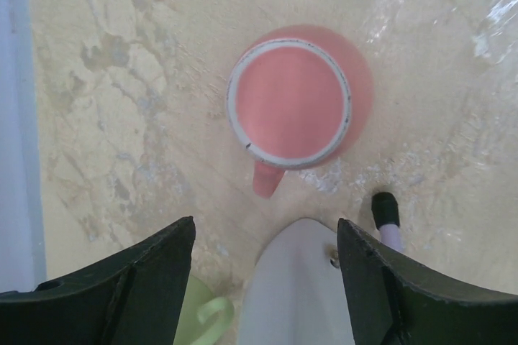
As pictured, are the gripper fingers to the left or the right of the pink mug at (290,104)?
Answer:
Left
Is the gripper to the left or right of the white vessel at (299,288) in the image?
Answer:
Left
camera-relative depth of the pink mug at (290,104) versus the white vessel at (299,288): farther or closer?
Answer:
Closer
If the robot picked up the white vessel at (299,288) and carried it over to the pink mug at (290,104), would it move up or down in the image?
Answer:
Up
